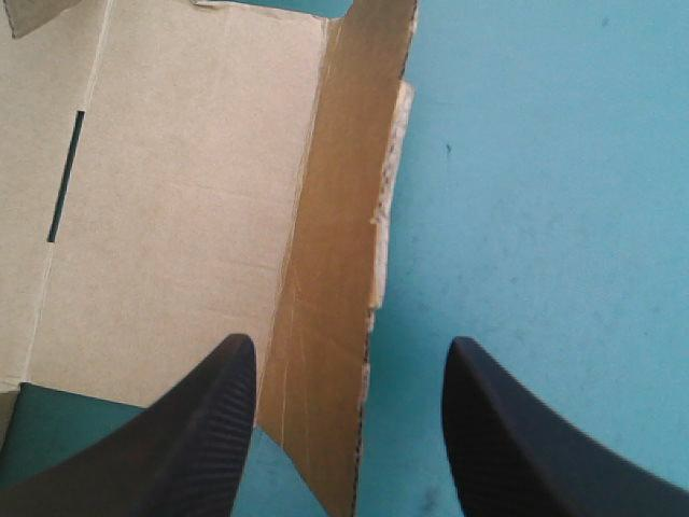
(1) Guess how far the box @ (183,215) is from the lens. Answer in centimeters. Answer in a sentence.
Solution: In this image, the depth of the box @ (183,215) is roughly 23.8 cm.
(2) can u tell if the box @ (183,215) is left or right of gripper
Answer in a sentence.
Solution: The box @ (183,215) is positioned to the gripper's left.
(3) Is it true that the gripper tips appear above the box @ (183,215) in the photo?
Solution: No.
